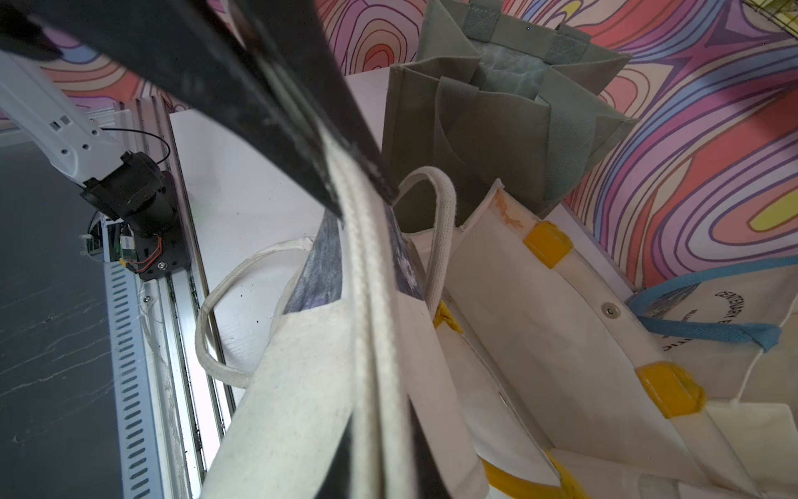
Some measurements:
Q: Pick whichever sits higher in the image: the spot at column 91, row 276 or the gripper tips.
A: The spot at column 91, row 276
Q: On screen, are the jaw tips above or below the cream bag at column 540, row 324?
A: Below
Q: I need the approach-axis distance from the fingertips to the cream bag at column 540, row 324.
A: 210 millimetres
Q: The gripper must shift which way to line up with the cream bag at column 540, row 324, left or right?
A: Right
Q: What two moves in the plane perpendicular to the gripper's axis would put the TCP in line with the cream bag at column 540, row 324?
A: 190 millimetres to the right, 146 millimetres down
